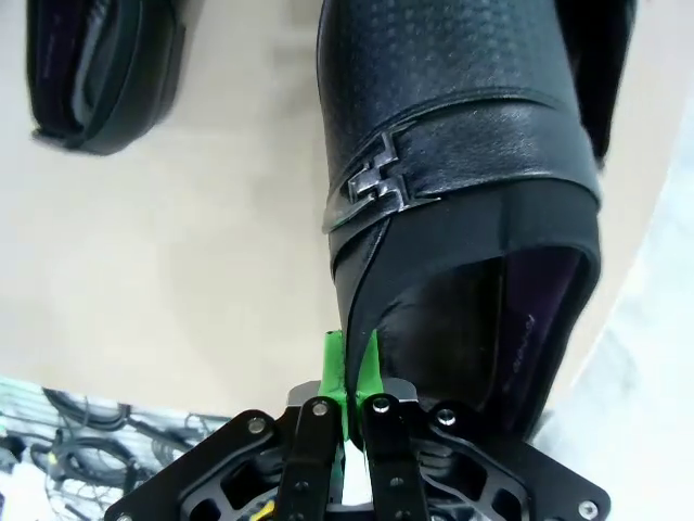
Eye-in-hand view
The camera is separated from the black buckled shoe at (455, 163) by 8.6 cm.
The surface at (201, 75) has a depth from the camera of 21.6 cm.
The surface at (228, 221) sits 27.1 cm from the camera.
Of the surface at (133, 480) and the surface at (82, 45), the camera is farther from the surface at (133, 480).
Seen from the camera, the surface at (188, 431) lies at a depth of 60.5 cm.
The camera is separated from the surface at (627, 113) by 23.8 cm.
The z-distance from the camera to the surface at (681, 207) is 100.7 cm.
